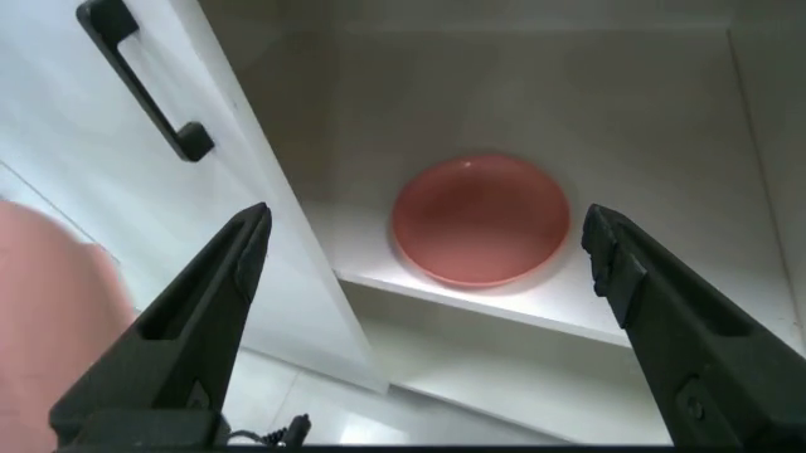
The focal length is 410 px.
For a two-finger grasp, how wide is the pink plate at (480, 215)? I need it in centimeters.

About 15.9 centimeters.

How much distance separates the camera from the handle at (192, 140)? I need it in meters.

About 0.251 meters.

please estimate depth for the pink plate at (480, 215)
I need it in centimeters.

About 38.2 centimeters.

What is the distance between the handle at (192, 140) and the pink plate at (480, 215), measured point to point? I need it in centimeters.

About 24.5 centimeters.

